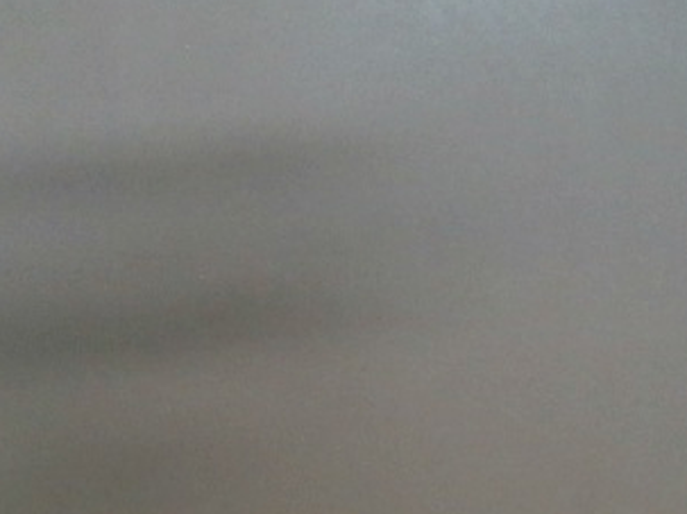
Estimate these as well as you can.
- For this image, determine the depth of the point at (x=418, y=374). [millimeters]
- Roughly 598 mm.
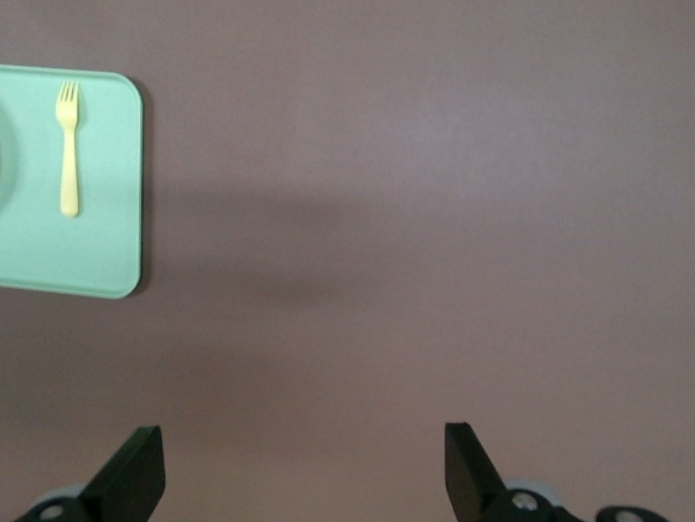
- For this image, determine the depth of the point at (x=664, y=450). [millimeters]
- Roughly 583 mm.
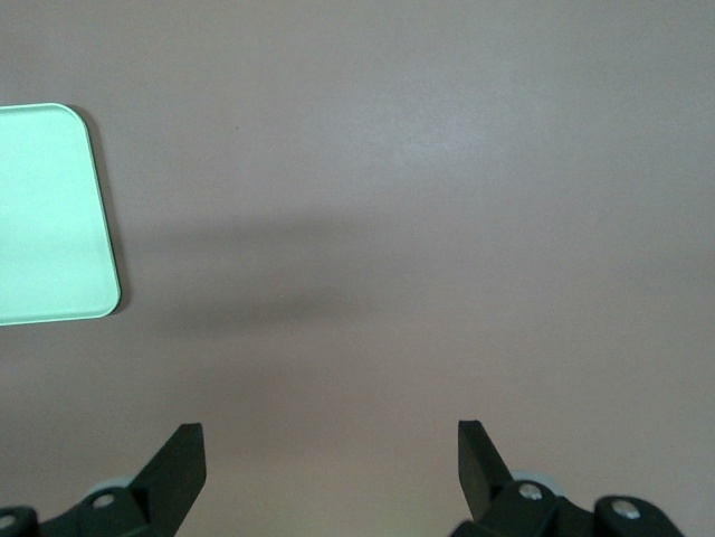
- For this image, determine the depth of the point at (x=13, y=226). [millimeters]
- Roughly 541 mm.
